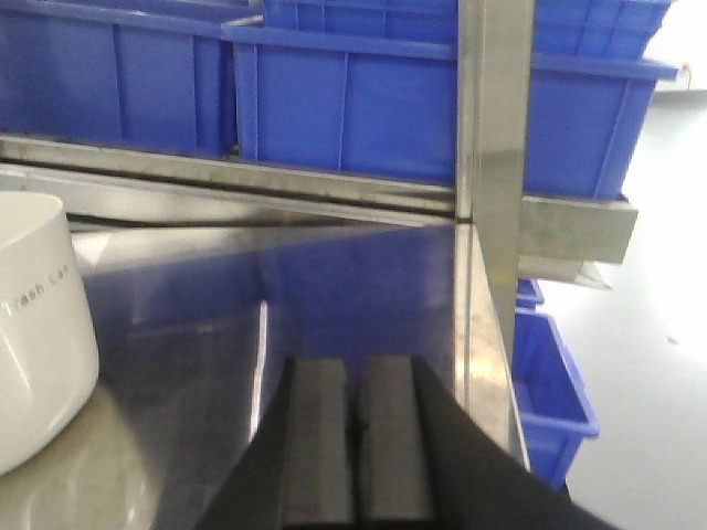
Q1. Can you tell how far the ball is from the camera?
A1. no ball in view

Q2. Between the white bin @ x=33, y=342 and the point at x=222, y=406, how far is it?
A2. 4.0in

